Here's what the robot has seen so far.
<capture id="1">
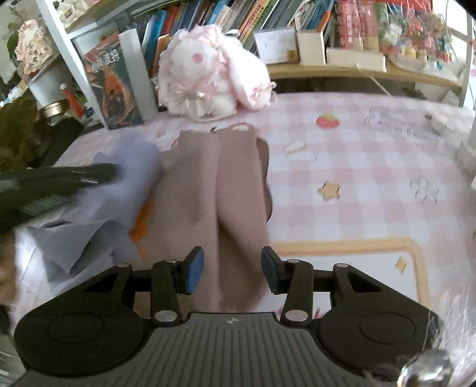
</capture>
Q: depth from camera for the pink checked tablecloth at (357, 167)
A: I'd estimate 23.4 cm.
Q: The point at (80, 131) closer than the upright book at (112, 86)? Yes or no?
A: no
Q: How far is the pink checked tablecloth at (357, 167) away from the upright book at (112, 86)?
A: My estimate is 51.6 cm.
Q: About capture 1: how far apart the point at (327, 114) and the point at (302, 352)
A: Around 34.8 cm.
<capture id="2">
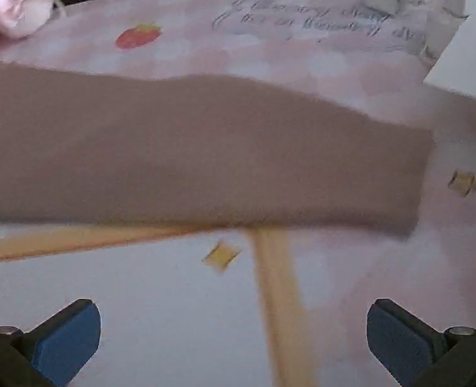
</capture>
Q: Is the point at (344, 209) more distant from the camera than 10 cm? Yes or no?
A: yes
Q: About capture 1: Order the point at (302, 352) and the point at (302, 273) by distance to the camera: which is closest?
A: The point at (302, 352), by the look of it.
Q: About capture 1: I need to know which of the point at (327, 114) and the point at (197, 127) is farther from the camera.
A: The farther one is the point at (197, 127).
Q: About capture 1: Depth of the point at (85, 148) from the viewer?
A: Its depth is about 51.6 cm.
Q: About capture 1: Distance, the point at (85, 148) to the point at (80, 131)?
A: The distance is about 19.9 cm.
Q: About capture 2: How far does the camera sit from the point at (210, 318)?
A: Its depth is about 18.2 cm.
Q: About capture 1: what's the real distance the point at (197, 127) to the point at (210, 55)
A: Around 13.2 cm, point to point.
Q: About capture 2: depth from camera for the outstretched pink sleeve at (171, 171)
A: 23.3 cm or so.
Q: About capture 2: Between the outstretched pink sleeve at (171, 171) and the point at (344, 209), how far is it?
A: The distance is about 8.7 cm.
